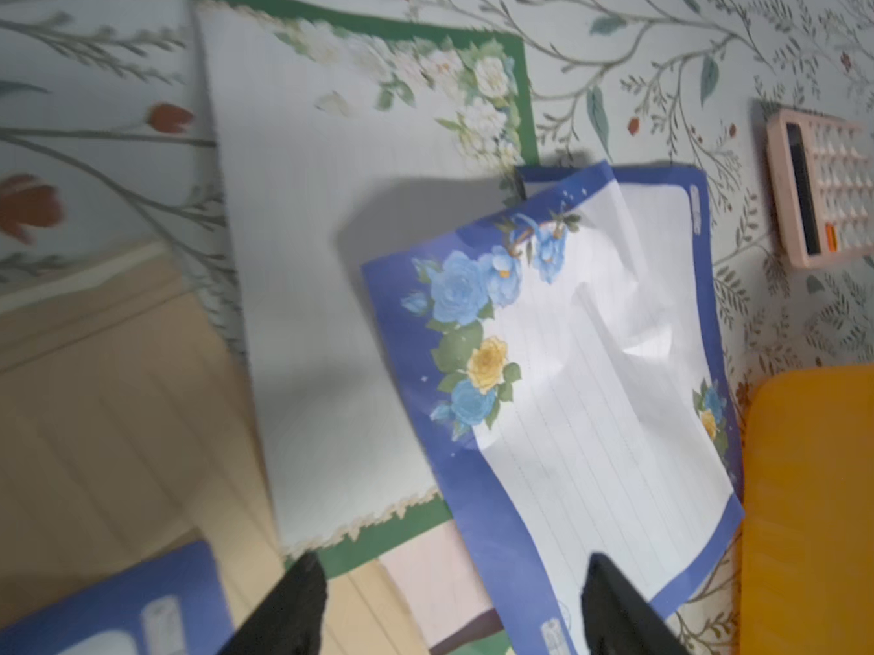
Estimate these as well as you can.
**which direction should the robot hand go, and how much, to face the pink calculator straight on
(in centimetres) Format: JSON Count right and up as positive.**
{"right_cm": 22.8, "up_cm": 3.9}

**Tool tip moves 4.1 cm along its heading. Still short of the creased blue-floral sheet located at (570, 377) afterwards? Format: JSON**
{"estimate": true}

**How far must I translate sideways so my jaws align with the creased blue-floral sheet (centimetres)? Format: JSON Count right as positive.**
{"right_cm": 5.1}

**Given the gripper's current pointing direction, how far ahead of the fingertips is the pink calculator (centimetres)? Format: JSON**
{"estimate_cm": 21.0}

